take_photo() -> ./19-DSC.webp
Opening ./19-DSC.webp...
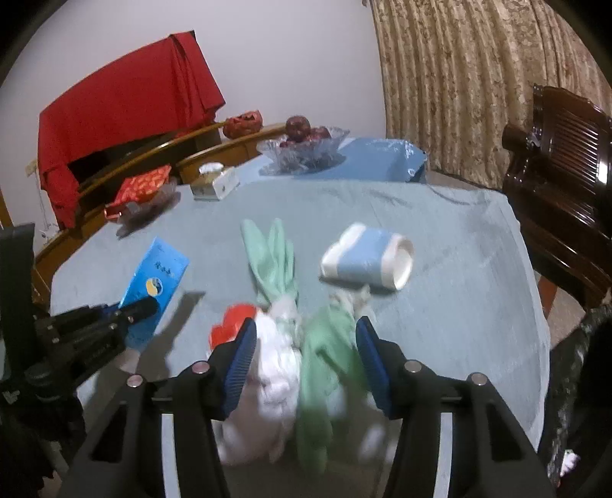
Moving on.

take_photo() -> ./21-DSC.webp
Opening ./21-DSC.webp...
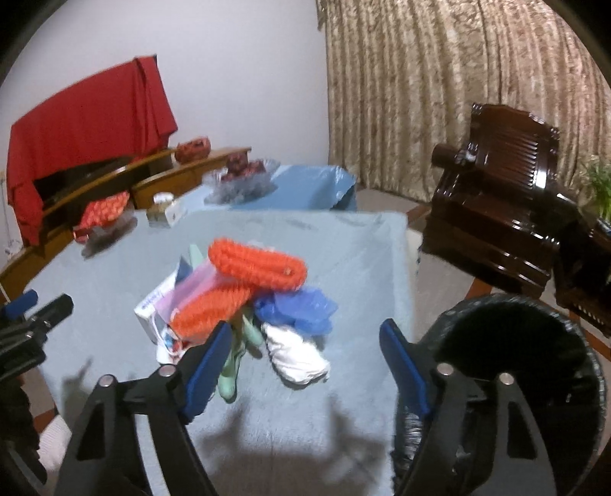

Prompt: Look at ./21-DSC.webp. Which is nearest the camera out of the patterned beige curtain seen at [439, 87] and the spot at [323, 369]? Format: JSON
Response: {"estimate": "spot at [323, 369]"}

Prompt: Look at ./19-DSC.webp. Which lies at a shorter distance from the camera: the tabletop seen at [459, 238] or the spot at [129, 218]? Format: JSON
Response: {"estimate": "tabletop seen at [459, 238]"}

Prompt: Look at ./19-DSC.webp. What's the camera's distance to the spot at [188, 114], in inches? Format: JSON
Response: {"estimate_in": 37}

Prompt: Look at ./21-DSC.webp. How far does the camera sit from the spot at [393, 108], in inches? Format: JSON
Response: {"estimate_in": 67}

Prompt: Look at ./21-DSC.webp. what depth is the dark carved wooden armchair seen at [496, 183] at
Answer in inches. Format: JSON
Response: {"estimate_in": 44}

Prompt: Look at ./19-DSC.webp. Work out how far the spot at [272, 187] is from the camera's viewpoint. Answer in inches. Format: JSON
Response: {"estimate_in": 20}

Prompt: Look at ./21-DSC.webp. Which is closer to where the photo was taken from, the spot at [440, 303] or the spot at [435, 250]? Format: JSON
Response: {"estimate": "spot at [440, 303]"}

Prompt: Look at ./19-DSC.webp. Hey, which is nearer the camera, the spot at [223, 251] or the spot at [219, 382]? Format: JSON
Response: {"estimate": "spot at [219, 382]"}

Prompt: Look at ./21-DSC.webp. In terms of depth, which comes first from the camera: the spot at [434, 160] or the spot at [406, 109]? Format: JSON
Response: {"estimate": "spot at [434, 160]"}

